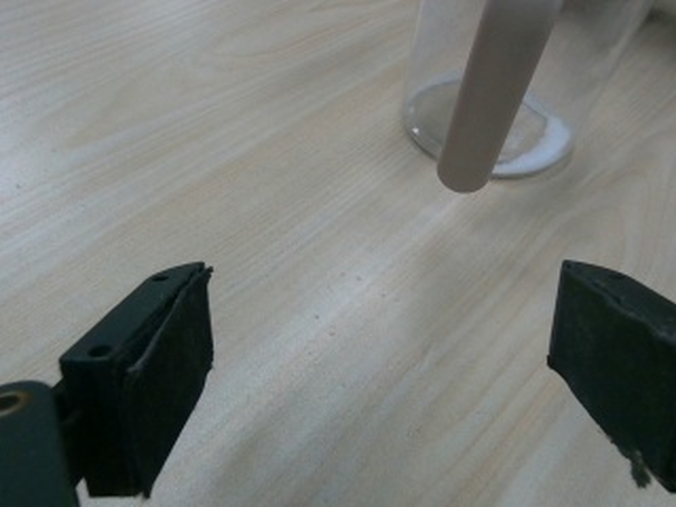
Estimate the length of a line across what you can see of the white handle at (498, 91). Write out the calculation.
Actual size: about 1.8 cm
Endpoints: (462, 77), (521, 101)
Size in the image = sqrt((521 - 462)^2 + (101 - 77)^2) = 64 px
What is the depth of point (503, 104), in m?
0.129
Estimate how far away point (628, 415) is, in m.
0.075
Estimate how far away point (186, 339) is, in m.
0.083
